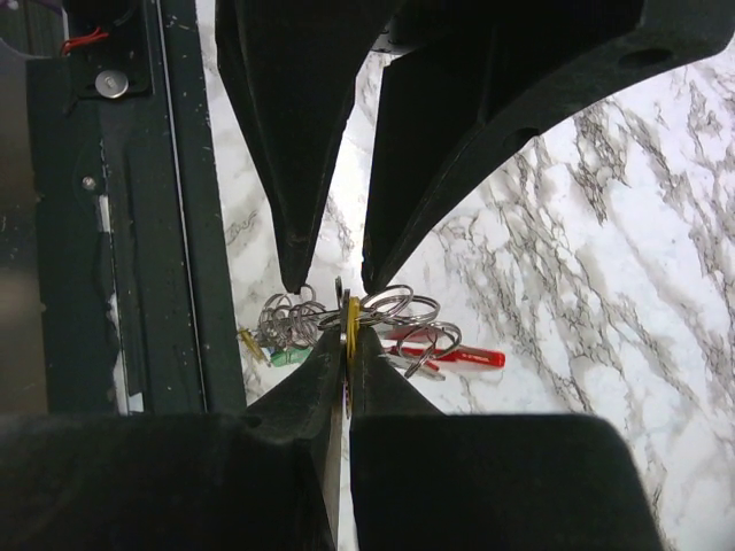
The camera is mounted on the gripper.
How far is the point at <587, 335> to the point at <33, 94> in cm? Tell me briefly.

As the crow flies, the point at <587, 335> to the point at <33, 94> is 58.3 cm.

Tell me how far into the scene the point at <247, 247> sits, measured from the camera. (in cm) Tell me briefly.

From the lens, the point at <247, 247> is about 42.1 cm away.

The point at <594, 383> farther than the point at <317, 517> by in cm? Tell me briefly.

Depth-wise, the point at <594, 383> exceeds the point at <317, 517> by 35.6 cm.

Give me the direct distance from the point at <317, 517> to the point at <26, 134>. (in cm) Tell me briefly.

The Euclidean distance from the point at <317, 517> to the point at <26, 134> measures 49.6 cm.

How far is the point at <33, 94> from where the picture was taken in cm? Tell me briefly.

Relative to the camera, the point at <33, 94> sits at a depth of 42.6 cm.

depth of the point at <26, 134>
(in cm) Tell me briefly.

Looking through the camera, the point at <26, 134> is about 41.8 cm away.

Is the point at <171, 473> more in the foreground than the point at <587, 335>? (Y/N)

Y

